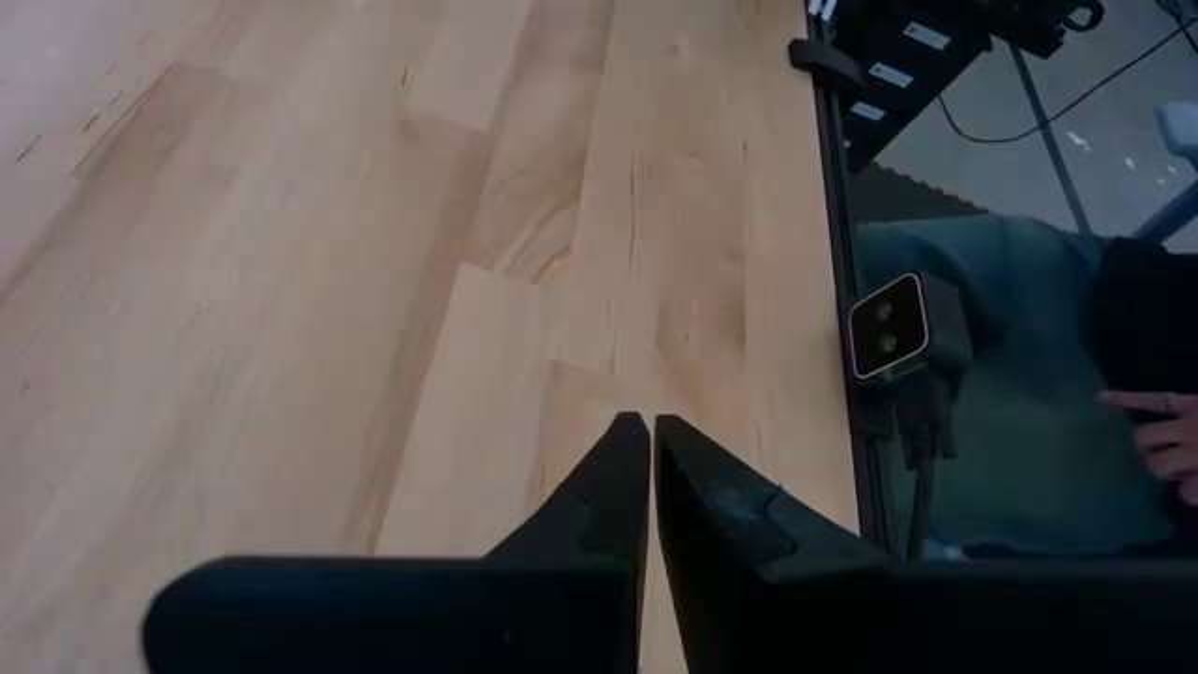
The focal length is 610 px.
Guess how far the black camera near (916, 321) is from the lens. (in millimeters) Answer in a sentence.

The range from the camera to the black camera near (916, 321) is 276 mm.

